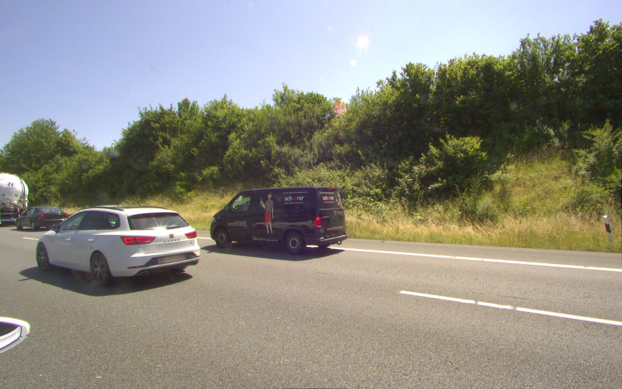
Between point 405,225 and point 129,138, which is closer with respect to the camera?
point 405,225

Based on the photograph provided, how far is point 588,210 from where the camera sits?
12102 mm

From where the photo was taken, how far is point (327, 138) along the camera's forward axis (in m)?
26.8

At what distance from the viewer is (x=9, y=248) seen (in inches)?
428

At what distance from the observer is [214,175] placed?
3006cm

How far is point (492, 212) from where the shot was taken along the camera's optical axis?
46.8ft

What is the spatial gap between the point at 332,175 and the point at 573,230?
45.1ft

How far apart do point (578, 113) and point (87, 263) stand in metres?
23.6

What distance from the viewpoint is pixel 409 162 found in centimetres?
1895

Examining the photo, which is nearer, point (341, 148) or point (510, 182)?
point (510, 182)

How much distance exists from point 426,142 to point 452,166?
514 centimetres

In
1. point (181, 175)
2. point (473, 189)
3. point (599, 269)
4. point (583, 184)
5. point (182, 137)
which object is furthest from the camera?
point (182, 137)

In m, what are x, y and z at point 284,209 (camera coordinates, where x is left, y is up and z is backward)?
(0.79, -0.27, -9.39)

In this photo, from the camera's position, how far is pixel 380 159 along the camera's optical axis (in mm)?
21808

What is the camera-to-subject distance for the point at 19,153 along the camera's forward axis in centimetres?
5634

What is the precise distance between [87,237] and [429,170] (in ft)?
51.7

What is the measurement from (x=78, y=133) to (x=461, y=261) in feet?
233

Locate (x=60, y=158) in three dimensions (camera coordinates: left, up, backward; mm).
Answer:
(40596, 6564, -51375)

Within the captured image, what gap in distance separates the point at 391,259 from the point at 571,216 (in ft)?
29.6

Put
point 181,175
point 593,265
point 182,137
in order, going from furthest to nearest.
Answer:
point 182,137, point 181,175, point 593,265

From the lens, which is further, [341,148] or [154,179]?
[154,179]

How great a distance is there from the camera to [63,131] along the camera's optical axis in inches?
2186

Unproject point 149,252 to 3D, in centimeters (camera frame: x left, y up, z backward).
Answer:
(286, -88, -561)
